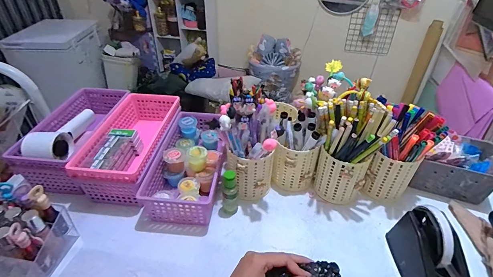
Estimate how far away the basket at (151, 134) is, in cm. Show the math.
Edge pixels: (142, 93), (95, 201)
Real size ≈ 23.2 cm
Apparent size = √((142 - 95)² + (201 - 93)²) = 118 px
Focal length ≈ 280 px
Depth = focal length × real size / apparent size = 280 × 23.2 / 118 = 55.1 cm
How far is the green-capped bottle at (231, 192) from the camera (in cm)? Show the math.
Edge pixels: (229, 169), (229, 214)
Real size ≈ 7.5 cm
Apparent size = 214 - 169 = 45 px
Depth = focal length × real size / apparent size = 280 × 7.5 / 45 = 46.7 cm
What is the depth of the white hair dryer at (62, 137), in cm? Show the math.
Edge pixels: (20, 149), (95, 117)
Real size ≈ 15.2 cm
Apparent size = √((95 - 20)² + (149 - 117)²) = 82 px
Depth = focal length × real size / apparent size = 280 × 15.2 / 82 = 51.9 cm
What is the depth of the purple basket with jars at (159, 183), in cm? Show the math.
Edge pixels: (183, 111), (183, 224)
Real size ≈ 21.5 cm
Apparent size = 224 - 111 = 113 px
Depth = focal length × real size / apparent size = 280 × 21.5 / 113 = 53.3 cm
